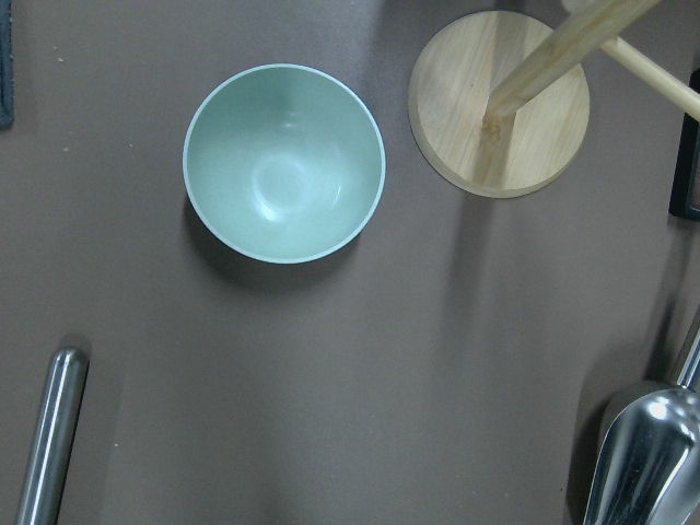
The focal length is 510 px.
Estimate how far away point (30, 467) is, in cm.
34.8
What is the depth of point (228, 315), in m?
0.383
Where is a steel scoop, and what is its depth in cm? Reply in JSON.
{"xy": [648, 467], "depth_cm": 38.7}
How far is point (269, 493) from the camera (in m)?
0.382
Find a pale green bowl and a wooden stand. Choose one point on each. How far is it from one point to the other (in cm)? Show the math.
Pale green bowl: at (286, 164), depth ≈ 38.3 cm
Wooden stand: at (499, 88), depth ≈ 38.0 cm
Difference across the image ≈ 17.0 cm
Depth difference = 38.3 - 38.0 = 0.3 cm
Distance = sqrt(difference across the image^2 + depth difference^2) = sqrt(17.0^2 + 0.3^2) = 17.0 cm
